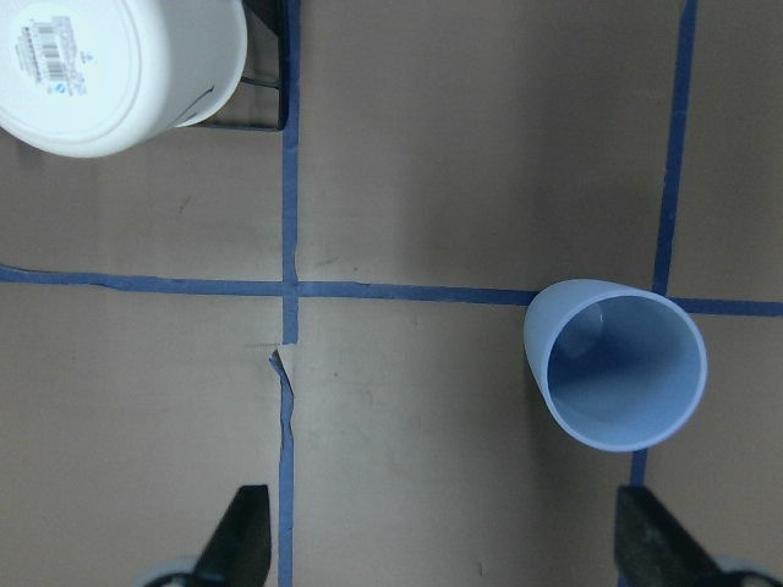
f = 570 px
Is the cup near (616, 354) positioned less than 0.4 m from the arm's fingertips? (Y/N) Y
